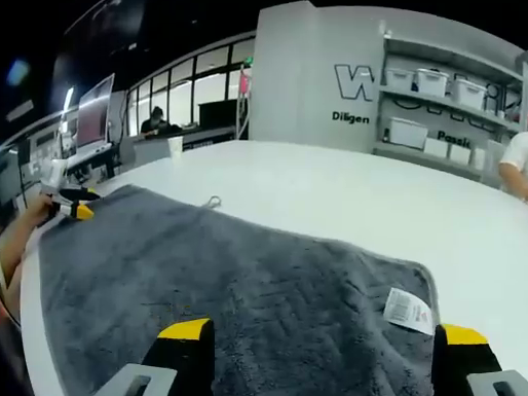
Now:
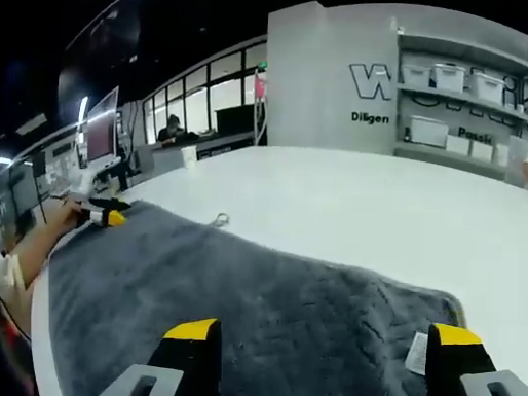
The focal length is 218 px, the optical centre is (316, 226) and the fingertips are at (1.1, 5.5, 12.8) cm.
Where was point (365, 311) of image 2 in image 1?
[347, 272]
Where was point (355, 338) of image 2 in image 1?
[340, 294]
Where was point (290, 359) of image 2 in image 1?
[283, 311]
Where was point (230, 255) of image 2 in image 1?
[224, 231]
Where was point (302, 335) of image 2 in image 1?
[293, 293]
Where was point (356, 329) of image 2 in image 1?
[340, 287]
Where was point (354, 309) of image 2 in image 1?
[338, 273]
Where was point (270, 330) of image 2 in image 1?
[264, 289]
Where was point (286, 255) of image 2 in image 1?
[276, 231]
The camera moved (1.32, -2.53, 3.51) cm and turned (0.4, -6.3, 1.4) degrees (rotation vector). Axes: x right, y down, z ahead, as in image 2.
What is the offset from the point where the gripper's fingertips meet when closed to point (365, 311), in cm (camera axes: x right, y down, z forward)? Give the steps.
Same point in image 1: (347, 272)
Lens distortion: too large to triangulate
Estimated depth ≈ 17.9 cm
Right of the camera ≈ 4.3 cm
Down from the camera ≈ 7.6 cm
Offset = (right, down, depth) − fingertips = (4.3, 7.6, 17.9) − (1.1, 5.5, 12.8) = (3.2, 2.1, 5.1) cm
Would closing now pinch that exact spot? no
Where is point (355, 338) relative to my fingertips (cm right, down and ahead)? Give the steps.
Same point in image 1: (340, 294)
Lens distortion: too large to triangulate
Estimated depth ≈ 15.4 cm
Right of the camera ≈ 3.1 cm
Down from the camera ≈ 8.9 cm
Offset = (right, down, depth) − fingertips = (3.1, 8.9, 15.4) − (1.1, 5.5, 12.8) = (2.0, 3.4, 2.6) cm
Would closing now pinch that exact spot? no
